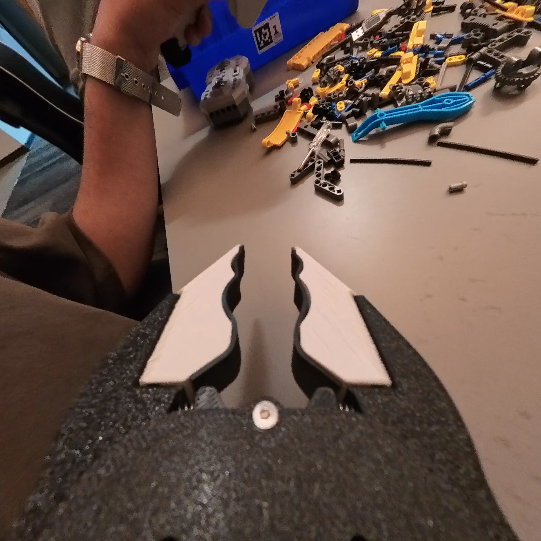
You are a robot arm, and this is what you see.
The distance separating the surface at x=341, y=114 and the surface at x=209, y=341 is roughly 26.6 centimeters.
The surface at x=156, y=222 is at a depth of 30.6 centimeters.
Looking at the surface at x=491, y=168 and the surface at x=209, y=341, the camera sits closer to the surface at x=209, y=341.
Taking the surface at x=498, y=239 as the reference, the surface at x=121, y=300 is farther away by 15.9 centimeters.
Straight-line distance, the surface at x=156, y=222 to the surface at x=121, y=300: 11.6 centimeters.
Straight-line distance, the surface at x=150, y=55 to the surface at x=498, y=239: 34.4 centimeters.
